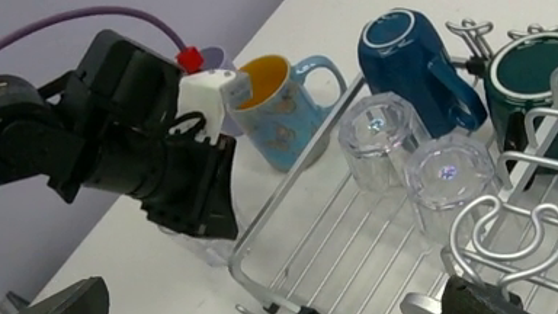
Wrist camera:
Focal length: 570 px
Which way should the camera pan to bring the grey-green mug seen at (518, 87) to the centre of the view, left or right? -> right
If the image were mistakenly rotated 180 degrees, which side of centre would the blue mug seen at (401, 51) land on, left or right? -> left
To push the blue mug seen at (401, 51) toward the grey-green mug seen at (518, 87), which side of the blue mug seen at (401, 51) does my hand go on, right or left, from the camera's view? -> left
